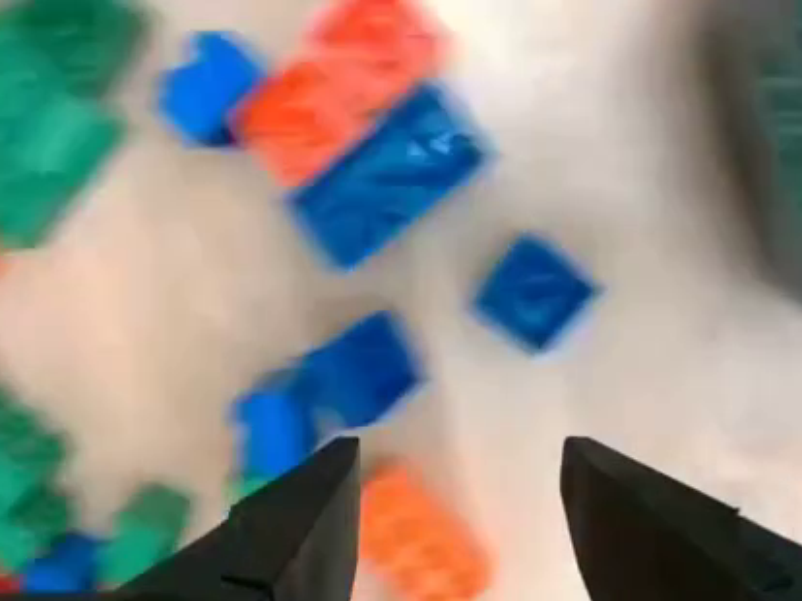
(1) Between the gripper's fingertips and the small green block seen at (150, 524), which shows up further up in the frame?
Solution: the gripper's fingertips
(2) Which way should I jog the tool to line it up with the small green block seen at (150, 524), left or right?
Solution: left
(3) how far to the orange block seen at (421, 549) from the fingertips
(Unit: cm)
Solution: approximately 15.2 centimeters
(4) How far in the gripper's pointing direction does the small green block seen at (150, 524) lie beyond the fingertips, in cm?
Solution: approximately 11.5 centimeters
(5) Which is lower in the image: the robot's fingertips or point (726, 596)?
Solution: point (726, 596)
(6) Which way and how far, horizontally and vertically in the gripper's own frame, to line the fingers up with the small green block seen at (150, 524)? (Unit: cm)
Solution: left: 11.6 centimeters / down: 9.8 centimeters
